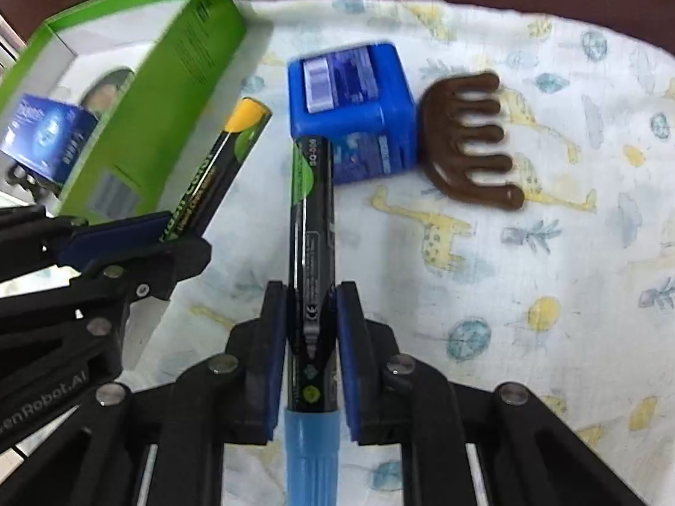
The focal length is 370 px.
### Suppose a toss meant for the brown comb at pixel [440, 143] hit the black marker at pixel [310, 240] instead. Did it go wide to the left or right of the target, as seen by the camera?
Left

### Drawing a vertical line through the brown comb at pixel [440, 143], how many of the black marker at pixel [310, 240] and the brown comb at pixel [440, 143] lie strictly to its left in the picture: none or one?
One

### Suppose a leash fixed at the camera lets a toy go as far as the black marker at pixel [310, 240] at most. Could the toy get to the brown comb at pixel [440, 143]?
No

